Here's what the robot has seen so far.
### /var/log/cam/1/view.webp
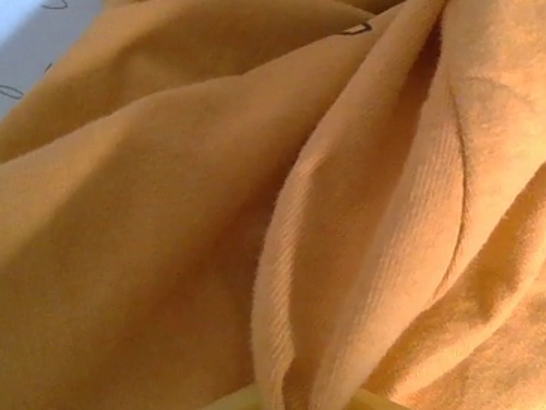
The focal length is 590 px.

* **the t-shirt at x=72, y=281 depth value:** 12 centimeters
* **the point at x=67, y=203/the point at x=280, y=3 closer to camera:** the point at x=67, y=203
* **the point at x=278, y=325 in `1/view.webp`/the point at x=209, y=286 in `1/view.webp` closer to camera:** the point at x=278, y=325 in `1/view.webp`
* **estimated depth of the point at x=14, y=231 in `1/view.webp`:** 12 centimeters
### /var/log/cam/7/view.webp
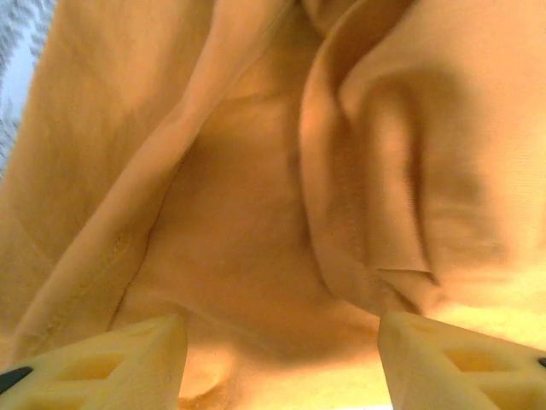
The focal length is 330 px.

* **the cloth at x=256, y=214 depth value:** 13 centimeters
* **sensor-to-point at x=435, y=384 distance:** 6 centimeters
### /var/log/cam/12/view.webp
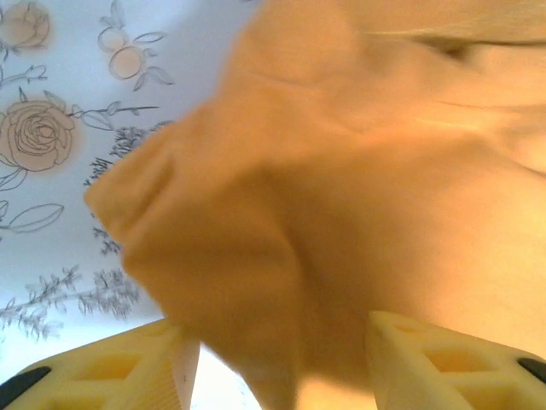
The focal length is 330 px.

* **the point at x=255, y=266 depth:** 11 centimeters
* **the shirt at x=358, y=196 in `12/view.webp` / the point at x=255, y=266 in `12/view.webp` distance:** 5 centimeters
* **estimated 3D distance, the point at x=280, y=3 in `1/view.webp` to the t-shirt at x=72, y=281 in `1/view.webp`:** 9 centimeters
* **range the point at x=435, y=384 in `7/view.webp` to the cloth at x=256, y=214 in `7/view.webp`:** 8 centimeters
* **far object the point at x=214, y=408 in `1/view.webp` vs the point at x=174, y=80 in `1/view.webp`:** the point at x=174, y=80 in `1/view.webp`
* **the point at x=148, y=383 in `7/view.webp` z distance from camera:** 7 centimeters
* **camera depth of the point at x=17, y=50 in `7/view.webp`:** 14 centimeters
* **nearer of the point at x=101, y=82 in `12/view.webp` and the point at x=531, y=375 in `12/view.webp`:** the point at x=531, y=375 in `12/view.webp`
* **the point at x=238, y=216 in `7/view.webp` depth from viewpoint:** 13 centimeters
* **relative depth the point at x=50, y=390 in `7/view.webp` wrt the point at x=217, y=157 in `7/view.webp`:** -7 centimeters
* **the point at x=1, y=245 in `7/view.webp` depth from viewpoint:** 13 centimeters
